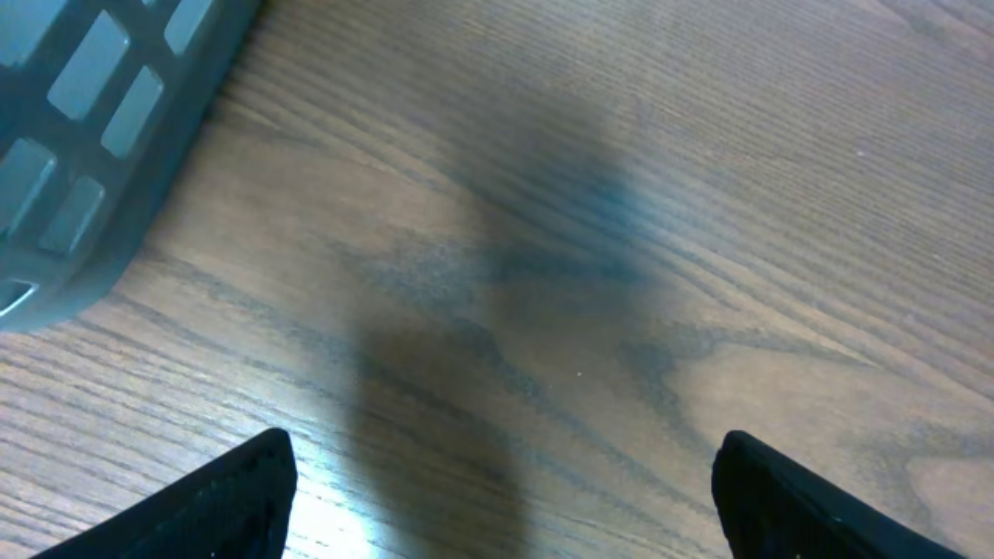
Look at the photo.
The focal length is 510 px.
Is 88 millimetres more than the distance from the fingertips to the grey plastic basket @ 112,62?
(1) Yes
(2) No
Answer: (2)
